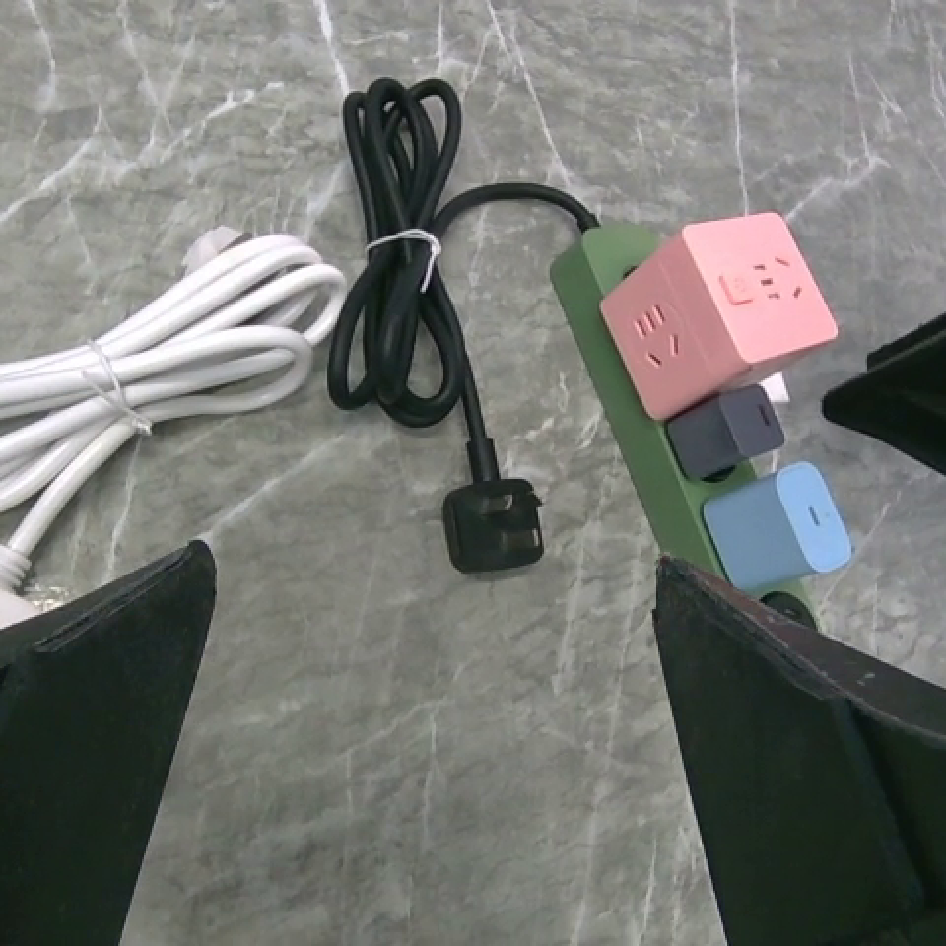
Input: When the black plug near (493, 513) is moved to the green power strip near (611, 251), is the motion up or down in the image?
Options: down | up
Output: up
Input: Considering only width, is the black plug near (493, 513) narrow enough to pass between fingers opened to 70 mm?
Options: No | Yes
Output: Yes
